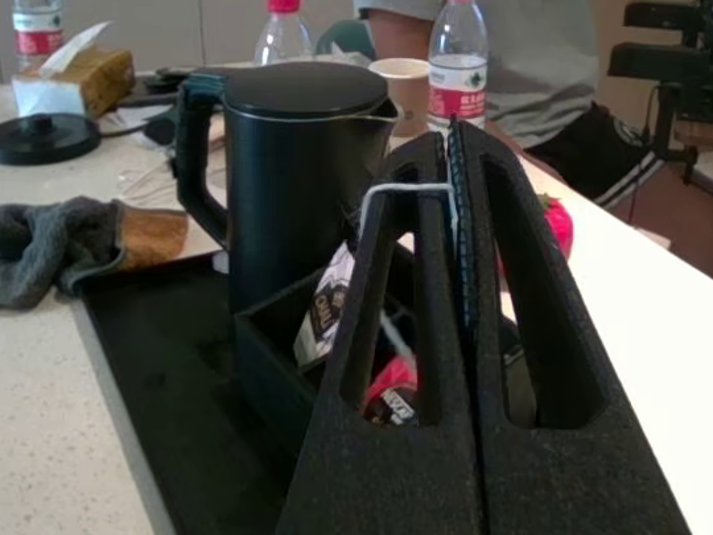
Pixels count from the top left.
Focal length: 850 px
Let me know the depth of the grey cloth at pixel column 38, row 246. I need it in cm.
74

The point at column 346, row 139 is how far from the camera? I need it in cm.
58

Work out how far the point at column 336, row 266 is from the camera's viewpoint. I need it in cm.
59

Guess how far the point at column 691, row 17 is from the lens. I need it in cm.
162

